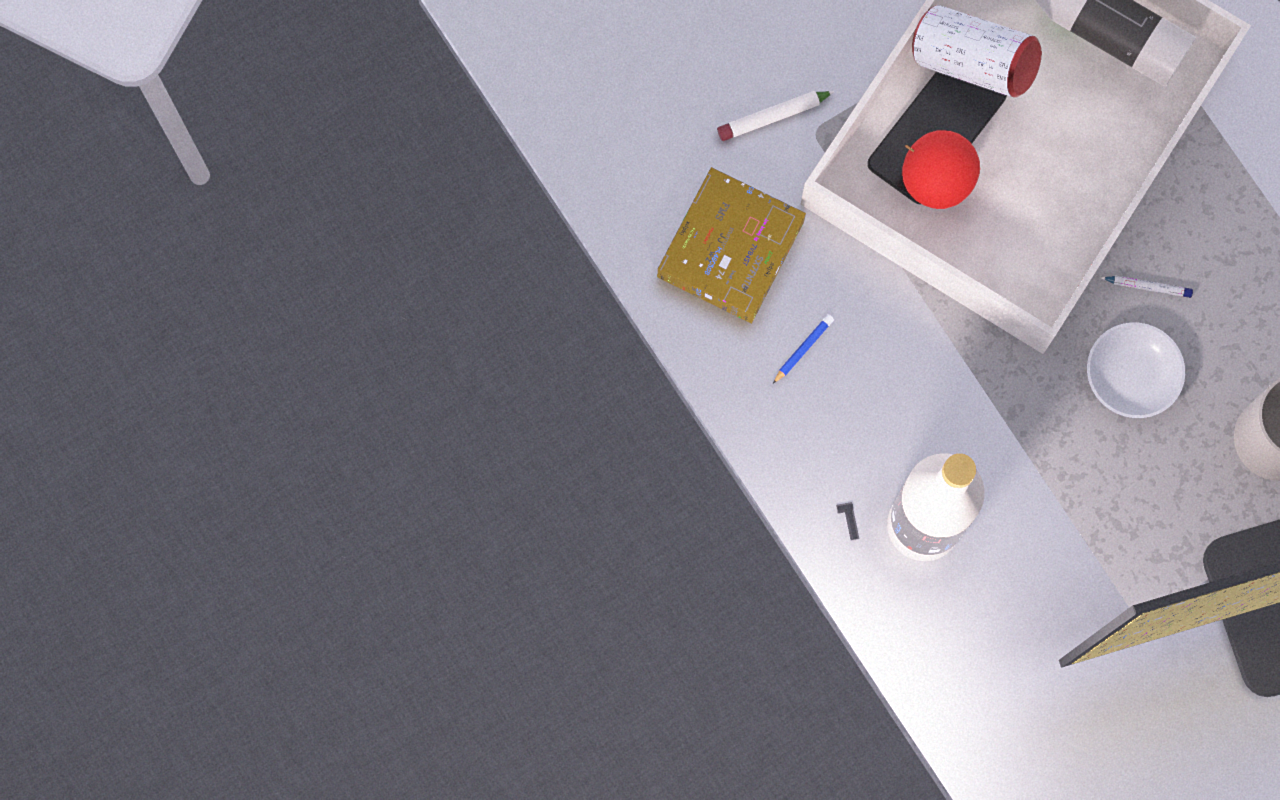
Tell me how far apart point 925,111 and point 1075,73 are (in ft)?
0.56

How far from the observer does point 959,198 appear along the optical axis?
268.9 centimetres

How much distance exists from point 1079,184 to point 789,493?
45.6 centimetres

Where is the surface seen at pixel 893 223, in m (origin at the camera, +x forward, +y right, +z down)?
(2.747, 0.268, -0.187)

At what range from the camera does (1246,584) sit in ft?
7.15

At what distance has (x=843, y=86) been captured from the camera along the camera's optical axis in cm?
278.3

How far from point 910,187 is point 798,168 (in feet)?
0.44

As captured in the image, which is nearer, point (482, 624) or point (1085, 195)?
point (1085, 195)

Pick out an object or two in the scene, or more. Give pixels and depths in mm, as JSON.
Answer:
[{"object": "hex key", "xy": [849, 519], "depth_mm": 2674}, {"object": "bottle", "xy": [936, 506], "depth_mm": 2463}]

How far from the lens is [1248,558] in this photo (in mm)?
2664

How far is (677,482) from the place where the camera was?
3.58 m

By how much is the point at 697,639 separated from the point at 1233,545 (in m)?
1.03

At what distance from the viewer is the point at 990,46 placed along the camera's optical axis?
2.67m

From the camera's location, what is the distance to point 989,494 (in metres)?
2.69

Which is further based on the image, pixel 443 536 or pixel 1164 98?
pixel 443 536

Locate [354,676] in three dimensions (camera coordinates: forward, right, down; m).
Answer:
(3.522, -0.387, 0.375)

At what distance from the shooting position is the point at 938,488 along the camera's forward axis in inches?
96.02
